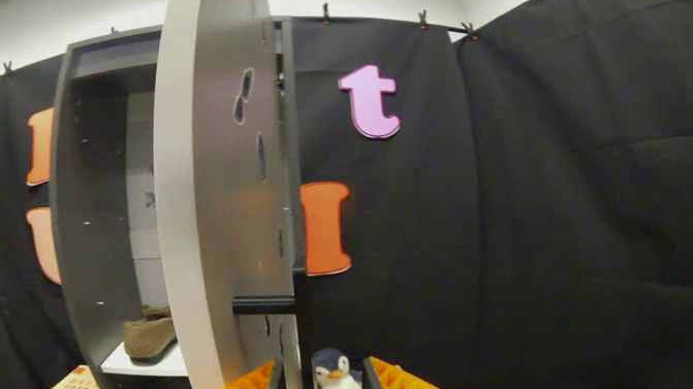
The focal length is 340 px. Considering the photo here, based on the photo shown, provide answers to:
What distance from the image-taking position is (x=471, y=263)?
0.82 meters

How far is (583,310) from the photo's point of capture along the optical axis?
57.1 centimetres

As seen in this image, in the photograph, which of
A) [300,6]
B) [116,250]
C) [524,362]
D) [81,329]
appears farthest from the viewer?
[300,6]

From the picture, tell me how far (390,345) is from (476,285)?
0.950 feet

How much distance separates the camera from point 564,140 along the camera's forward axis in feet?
2.16

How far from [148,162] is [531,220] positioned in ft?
2.99

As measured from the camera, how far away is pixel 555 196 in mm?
685

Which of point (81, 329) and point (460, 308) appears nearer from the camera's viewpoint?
point (81, 329)

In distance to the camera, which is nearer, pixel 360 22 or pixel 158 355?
pixel 158 355

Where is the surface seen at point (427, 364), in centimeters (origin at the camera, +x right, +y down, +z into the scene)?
(23.0, 51.7, 78.7)

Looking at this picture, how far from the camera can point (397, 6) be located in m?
1.02

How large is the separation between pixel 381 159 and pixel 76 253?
0.66 meters

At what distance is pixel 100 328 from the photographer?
16.21 inches

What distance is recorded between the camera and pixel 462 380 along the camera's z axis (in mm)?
820

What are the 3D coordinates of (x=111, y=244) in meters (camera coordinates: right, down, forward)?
(-0.445, 0.100, 0.525)

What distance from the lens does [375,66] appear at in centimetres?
79.7

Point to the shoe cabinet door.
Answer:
(208, 179)

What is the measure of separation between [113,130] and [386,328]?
0.81 metres
